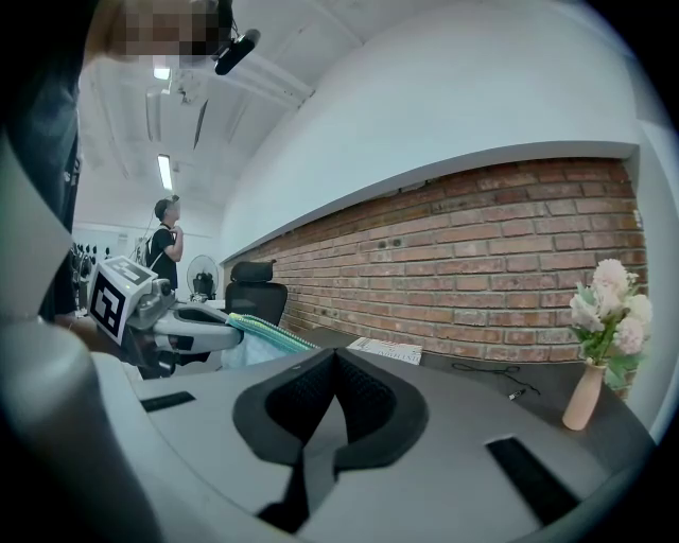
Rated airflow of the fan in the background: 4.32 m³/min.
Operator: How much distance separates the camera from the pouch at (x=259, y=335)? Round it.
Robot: 17 centimeters
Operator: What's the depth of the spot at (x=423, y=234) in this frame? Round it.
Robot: 58 centimeters
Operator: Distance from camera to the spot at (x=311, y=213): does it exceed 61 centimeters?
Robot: yes
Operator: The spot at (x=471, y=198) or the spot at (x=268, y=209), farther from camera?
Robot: the spot at (x=268, y=209)
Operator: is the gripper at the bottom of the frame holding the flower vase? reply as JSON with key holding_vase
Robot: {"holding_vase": false}
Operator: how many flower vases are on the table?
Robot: There is one flower vase on the table.
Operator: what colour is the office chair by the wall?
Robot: The office chair is black.
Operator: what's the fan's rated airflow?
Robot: 4.32 m³/min
